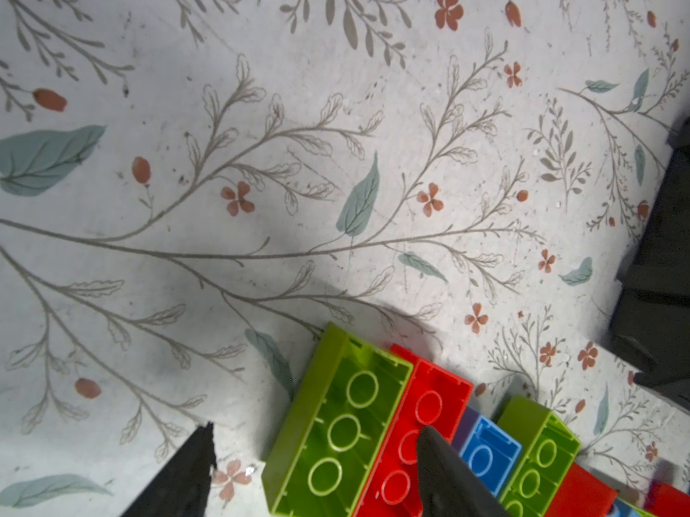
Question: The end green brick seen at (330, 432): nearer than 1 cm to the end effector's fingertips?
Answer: No.

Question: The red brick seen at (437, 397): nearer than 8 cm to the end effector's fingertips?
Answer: Yes.

